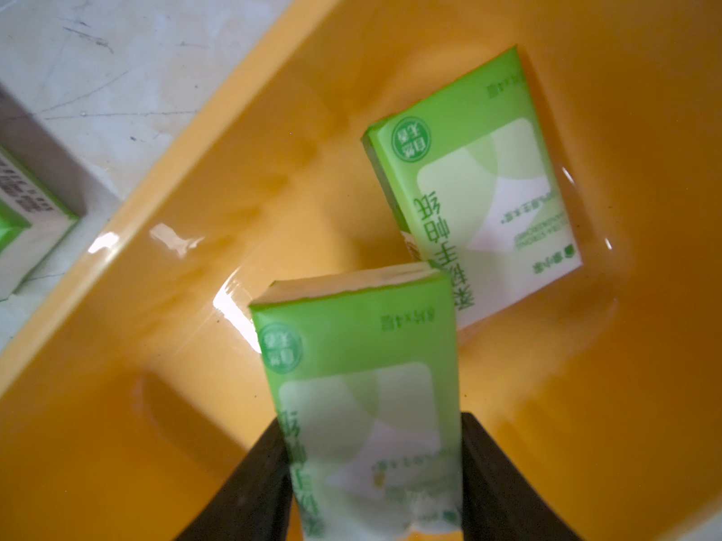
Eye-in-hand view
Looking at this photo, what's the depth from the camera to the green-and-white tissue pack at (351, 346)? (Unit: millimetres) About 77 millimetres
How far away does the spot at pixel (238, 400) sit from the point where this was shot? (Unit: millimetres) About 151 millimetres
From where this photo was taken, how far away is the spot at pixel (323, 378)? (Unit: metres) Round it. About 0.08 metres
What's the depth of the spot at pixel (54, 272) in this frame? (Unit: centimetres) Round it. About 14 centimetres
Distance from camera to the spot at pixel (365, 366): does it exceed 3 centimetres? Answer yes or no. Yes
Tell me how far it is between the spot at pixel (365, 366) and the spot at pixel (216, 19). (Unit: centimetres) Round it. About 13 centimetres
